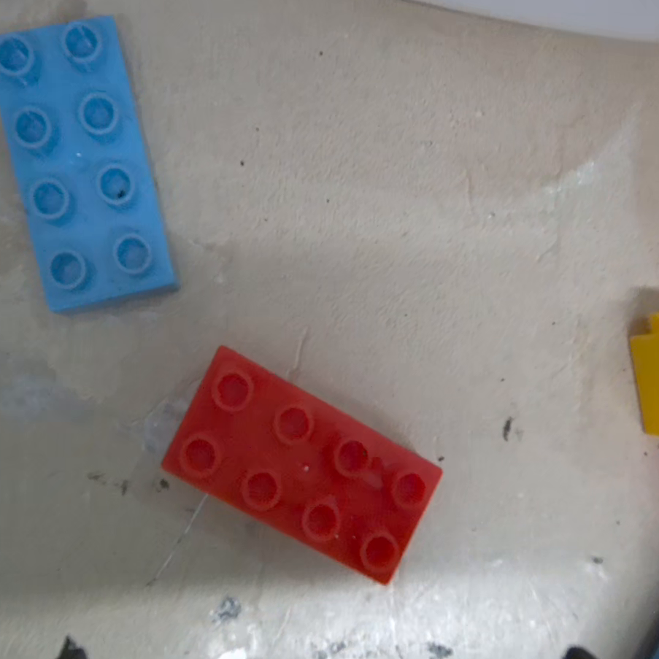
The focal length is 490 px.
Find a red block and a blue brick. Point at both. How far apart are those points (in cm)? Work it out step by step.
Red block: pixel (266, 445), depth ≈ 12.1 cm
Blue brick: pixel (61, 86), depth ≈ 12.0 cm
Difference in the image plane ≈ 9.6 cm
Depth difference = 12.1 − 12.0 = 0.1 cm
Straight-line distance = √(difference in the image plane² + depth difference²) = √(9.6² + 0.1²) = 9.6 cm
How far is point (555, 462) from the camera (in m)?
0.148
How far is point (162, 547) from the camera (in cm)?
13.6
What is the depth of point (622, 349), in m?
0.149
